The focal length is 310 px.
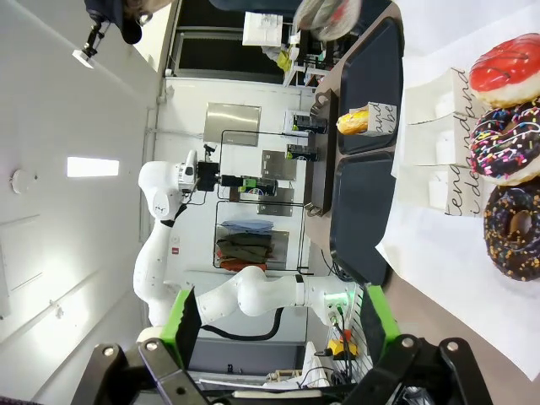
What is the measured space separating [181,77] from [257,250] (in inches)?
93.88

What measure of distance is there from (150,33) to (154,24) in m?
0.119

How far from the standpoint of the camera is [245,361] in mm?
3519

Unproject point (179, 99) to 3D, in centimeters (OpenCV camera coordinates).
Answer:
(-108.7, -142.4, 360.6)

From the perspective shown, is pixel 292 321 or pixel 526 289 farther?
pixel 292 321

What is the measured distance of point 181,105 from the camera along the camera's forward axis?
11.872 feet

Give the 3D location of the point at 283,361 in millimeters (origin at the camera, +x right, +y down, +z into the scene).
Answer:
(229, 1863, 3534)

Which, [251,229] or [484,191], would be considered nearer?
[484,191]

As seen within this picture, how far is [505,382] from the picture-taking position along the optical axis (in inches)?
7.09

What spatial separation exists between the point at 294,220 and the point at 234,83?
1.824 metres

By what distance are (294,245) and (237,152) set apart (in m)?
1.314

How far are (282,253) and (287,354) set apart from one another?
4.205ft

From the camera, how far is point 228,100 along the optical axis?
11.739 ft

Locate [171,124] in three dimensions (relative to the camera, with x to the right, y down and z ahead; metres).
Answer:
(-1.185, -1.107, 3.664)

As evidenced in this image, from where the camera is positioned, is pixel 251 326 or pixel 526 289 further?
pixel 251 326

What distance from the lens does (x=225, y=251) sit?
3735mm

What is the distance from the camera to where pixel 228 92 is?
11.688 feet

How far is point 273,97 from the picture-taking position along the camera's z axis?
3.538m

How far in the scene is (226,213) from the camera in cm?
366.1

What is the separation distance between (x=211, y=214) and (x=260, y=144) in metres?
1.030

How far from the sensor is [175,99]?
11.842ft
